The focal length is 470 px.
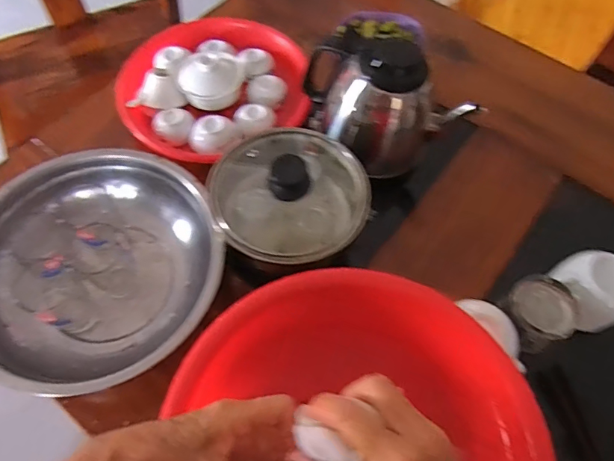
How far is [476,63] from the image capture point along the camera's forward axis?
67.8cm

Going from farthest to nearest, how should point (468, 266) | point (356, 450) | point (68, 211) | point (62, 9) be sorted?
point (62, 9) → point (468, 266) → point (68, 211) → point (356, 450)

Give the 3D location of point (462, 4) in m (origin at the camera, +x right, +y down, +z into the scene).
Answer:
(0.525, -0.761, 1.619)

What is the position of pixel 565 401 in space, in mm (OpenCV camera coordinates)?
(261, 173, 485)

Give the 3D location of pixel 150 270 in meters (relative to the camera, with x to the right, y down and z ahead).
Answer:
(-0.178, 0.046, 0.531)

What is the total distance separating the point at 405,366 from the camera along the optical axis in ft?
1.505

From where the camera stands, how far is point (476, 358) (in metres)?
0.432

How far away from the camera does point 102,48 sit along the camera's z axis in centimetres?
126.0

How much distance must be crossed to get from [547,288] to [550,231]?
17.7cm

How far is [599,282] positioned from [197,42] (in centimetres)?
59.1

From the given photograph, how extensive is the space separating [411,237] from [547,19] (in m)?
1.284

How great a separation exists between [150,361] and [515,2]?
1.603m

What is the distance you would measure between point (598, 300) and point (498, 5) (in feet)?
4.508

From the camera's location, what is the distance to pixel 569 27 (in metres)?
1.456

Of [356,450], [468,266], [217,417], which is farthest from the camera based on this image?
[468,266]

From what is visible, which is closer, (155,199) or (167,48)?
(155,199)

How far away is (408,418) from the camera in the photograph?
281 millimetres

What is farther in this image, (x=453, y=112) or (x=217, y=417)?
(x=453, y=112)

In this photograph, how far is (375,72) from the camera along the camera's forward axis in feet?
1.664

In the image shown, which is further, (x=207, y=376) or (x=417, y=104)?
(x=417, y=104)

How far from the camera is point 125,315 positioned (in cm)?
51.4

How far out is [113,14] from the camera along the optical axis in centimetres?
123.5

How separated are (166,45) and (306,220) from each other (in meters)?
0.376
